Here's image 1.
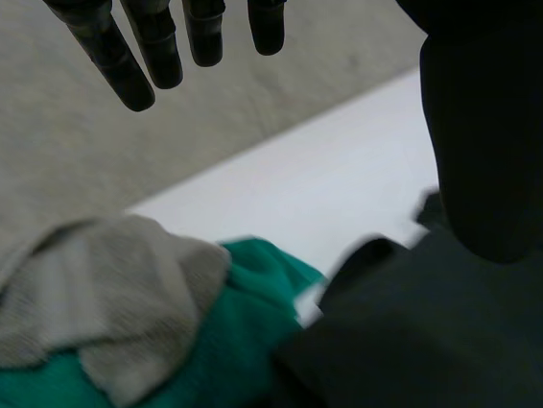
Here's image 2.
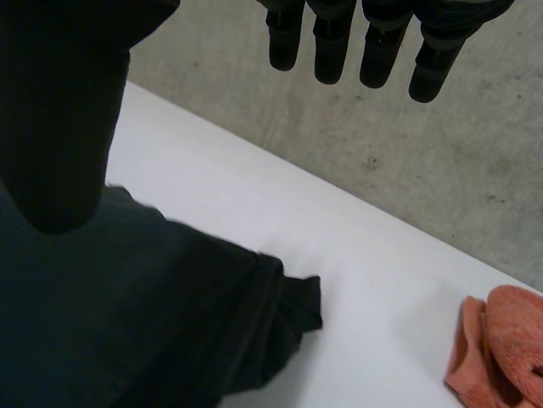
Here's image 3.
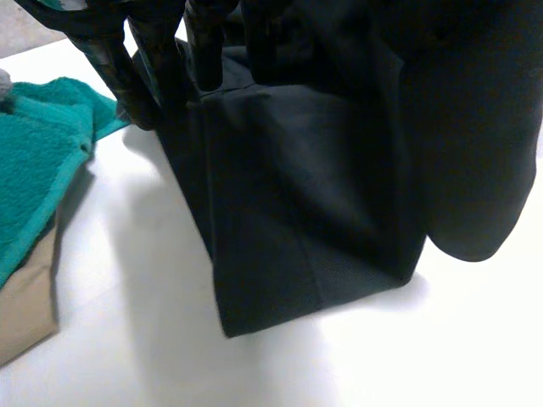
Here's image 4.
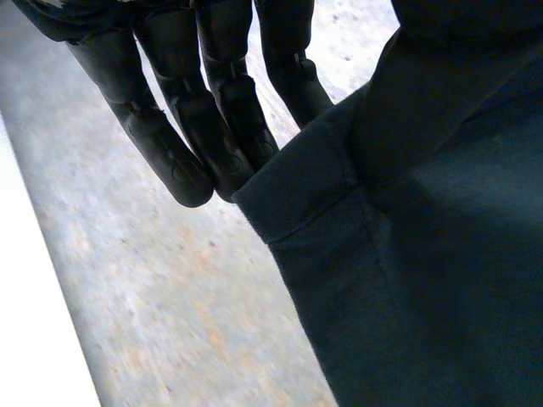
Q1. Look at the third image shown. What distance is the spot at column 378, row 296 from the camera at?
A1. That's 13.3cm.

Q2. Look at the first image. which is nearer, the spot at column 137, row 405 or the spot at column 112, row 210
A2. The spot at column 137, row 405, it seems.

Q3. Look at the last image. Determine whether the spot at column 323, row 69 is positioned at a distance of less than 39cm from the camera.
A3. no

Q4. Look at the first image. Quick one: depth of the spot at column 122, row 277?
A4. Maybe 25.6cm.

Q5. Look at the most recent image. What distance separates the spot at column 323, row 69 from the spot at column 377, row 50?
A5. About 13.2cm apart.

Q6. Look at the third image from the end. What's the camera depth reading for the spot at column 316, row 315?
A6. The camera is 29.8cm from the spot at column 316, row 315.

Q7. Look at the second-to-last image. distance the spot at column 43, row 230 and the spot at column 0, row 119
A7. 7.7cm or so.

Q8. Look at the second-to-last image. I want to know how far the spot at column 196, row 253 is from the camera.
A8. Maybe 14.7cm.

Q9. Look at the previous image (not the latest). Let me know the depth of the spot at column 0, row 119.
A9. I'd say 18.1cm.

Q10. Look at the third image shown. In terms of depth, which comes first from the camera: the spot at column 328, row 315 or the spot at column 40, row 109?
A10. It looks like the spot at column 328, row 315 is nearer.

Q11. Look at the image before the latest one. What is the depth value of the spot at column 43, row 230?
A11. It's 15.4cm away.

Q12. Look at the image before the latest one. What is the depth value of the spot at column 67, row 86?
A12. 23.7cm, roughly.

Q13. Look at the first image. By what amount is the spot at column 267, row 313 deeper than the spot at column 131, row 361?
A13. About 5.5cm.

